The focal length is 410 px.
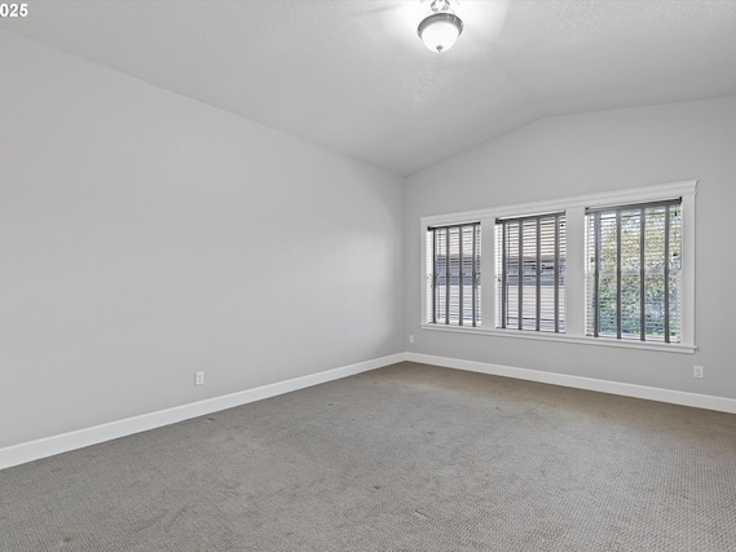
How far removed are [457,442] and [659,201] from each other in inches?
125

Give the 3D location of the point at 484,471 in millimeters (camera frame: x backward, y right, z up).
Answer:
(-2678, 766, -1280)

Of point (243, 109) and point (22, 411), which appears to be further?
point (243, 109)

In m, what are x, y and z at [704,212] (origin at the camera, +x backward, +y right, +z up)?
(-3.80, 3.19, 0.60)

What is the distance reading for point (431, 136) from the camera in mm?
5013

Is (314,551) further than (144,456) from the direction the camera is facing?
No

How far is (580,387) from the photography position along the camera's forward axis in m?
4.57

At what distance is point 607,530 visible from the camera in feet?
6.60

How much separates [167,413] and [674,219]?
16.8ft

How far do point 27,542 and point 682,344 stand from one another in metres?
5.12

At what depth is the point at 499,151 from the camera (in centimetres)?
521

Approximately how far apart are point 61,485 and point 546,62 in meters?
4.75

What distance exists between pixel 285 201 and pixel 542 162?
305 centimetres

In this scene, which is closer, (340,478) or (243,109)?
(340,478)

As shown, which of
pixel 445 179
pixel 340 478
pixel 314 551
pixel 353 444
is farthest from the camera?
pixel 445 179

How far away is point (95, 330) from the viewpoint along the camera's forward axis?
3.28 m

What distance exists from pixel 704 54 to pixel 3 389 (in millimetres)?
5659

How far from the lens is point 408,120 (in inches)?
180

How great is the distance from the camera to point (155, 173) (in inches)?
143

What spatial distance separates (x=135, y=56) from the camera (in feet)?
10.6

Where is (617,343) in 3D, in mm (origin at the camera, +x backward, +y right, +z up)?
(-4309, 2669, -718)

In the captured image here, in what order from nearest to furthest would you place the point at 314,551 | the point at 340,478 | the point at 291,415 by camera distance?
the point at 314,551, the point at 340,478, the point at 291,415

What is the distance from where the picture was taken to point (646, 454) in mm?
2867
